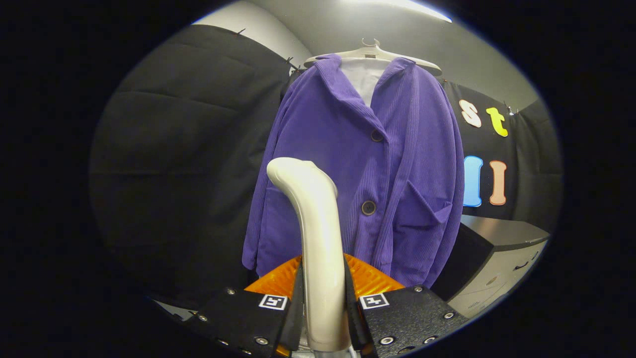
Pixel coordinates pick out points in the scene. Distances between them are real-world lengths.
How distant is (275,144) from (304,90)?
0.477ft

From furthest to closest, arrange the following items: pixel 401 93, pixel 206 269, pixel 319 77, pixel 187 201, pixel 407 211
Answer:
pixel 206 269 > pixel 187 201 > pixel 319 77 > pixel 401 93 > pixel 407 211

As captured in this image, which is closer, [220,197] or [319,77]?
[319,77]

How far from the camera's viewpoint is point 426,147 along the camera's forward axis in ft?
0.706

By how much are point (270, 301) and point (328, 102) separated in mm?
310

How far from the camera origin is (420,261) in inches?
7.93

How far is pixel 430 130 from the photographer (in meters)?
0.215

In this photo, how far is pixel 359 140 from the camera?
0.786ft

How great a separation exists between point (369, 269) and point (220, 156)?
2.569 feet

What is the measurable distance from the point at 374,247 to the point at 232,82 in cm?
96.9

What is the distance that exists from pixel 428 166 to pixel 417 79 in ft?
0.693

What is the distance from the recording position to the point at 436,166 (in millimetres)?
211

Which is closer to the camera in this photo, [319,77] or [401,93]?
[401,93]

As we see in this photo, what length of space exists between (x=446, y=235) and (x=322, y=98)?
365mm

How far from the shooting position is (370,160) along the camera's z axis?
0.230m

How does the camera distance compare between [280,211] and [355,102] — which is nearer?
[355,102]

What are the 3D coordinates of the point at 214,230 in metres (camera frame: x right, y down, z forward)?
(-0.539, 0.261, 0.653)

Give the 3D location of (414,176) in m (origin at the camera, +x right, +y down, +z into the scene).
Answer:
(0.134, -0.014, 0.213)

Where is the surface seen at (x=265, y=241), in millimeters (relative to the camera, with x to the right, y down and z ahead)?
(-109, 122, 279)

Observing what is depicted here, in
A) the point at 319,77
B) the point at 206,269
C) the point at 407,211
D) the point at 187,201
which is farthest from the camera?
the point at 206,269

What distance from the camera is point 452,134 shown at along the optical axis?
0.679 feet

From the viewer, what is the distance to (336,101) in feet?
0.806

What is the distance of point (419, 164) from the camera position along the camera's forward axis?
0.707 feet
